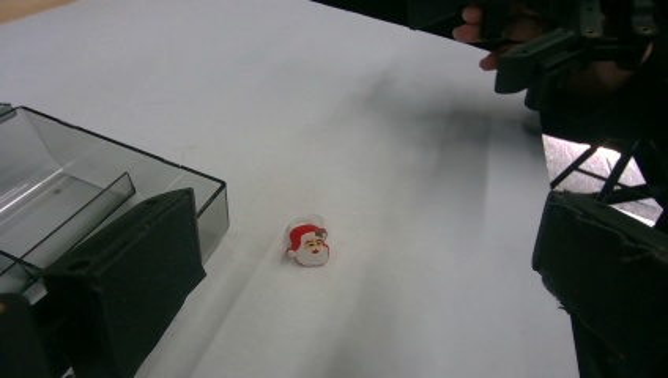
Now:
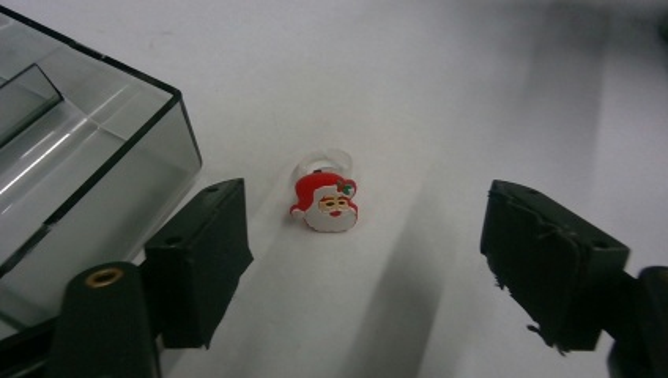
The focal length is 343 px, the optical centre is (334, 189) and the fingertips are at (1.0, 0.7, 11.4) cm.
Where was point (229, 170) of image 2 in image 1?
[242, 232]
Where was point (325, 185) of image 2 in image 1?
[307, 232]
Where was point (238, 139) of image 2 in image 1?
[247, 212]
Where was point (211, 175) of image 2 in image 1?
[231, 236]
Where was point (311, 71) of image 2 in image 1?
[292, 165]
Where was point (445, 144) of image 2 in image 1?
[385, 207]
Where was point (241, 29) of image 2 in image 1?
[243, 141]
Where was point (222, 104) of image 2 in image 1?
[235, 192]
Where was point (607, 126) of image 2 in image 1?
[492, 192]
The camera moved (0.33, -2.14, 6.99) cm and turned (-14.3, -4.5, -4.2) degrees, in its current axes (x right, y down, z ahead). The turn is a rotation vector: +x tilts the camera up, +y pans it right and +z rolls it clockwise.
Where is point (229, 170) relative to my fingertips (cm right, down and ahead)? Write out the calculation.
Same point in image 1: (242, 232)
Lens distortion: small
Corrected for the turn = (242, 232) rotated by (14.3, 4.5, 4.2) degrees = (271, 140)
Parallax in x = 271 − 229 = 42 px
Pixels from centre = 271 − 334 = -63 px
Depth = (focal length × move right − pixels from centre × move ahead) ÷ parallax = (343 × 0.33 − (-63) × 6.99) ÷ 42 = (113.19 − (-440.37)) ÷ 42 = 553.56 ÷ 42 = 13.2 cm
Right of the camera = (x − centre x) × depth ÷ focal length = (229 − 334) × 13.2 ÷ 343 = -4.0 cm
Down from the camera = (y − centre y) × depth ÷ focal length = (170 − 189) × 13.2 ÷ 343 = -0.7 cm
Offset = (right, down, depth) − fingertips = (-4.0, -0.7, 13.2) − (1.0, 0.7, 11.4) = (-5.0, -1.4, 1.8) cm
If I closed now, would that point be between the fingertips? no
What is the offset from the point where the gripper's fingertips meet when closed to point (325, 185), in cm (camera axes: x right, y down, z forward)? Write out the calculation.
Same point in image 1: (307, 232)
Lens distortion: small
Corrected for the turn = (307, 232) rotated by (14.3, 4.5, 4.2) degrees = (334, 145)
Parallax in y = 145 − 185 = -40 px
Pixels from centre = 145 − 189 = -44 px
Depth = (focal length × move down − pixels from centre × move ahead) ÷ parallax = (343 × (-2.14) − (-44) × 6.99) ÷ (-40) = (-734.02 − (-307.56)) ÷ (-40) = -426.46 ÷ (-40) = 10.7 cm
Right of the camera = (x − centre x) × depth ÷ focal length = (325 − 334) × 10.7 ÷ 343 = -0.3 cm
Down from the camera = (y − centre y) × depth ÷ focal length = (185 − 189) × 10.7 ÷ 343 = -0.1 cm
Offset = (right, down, depth) − fingertips = (-0.3, -0.1, 10.7) − (1.0, 0.7, 11.4) = (-1.3, -0.8, -0.7) cm
If I closed now, would that point be between the fingertips? maybe
